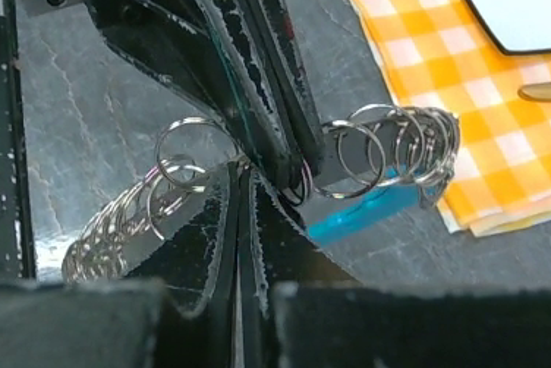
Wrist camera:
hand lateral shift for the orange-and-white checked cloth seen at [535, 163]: Right 22.4 cm.
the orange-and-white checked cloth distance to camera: 43.8 cm.
